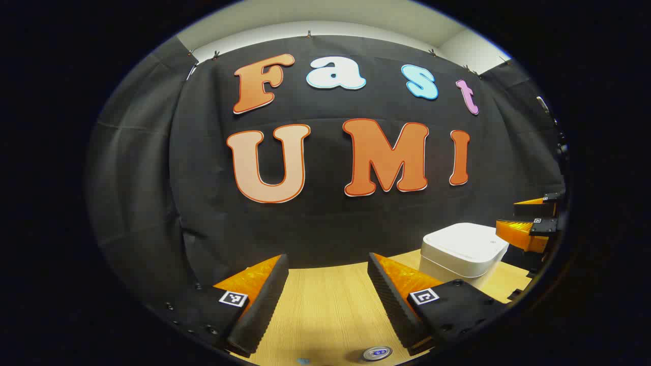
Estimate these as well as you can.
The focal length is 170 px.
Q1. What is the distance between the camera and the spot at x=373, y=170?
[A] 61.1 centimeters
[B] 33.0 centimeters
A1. [A] 61.1 centimeters

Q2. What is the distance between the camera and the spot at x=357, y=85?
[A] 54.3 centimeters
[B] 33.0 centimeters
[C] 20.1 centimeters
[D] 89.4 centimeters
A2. [A] 54.3 centimeters

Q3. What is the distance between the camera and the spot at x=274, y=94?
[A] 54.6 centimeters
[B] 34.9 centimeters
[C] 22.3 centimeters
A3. [A] 54.6 centimeters

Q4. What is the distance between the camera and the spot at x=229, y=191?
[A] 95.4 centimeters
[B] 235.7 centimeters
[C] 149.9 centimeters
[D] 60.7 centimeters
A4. [D] 60.7 centimeters

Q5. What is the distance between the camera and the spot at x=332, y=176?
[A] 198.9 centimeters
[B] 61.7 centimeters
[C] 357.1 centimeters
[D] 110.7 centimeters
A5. [B] 61.7 centimeters

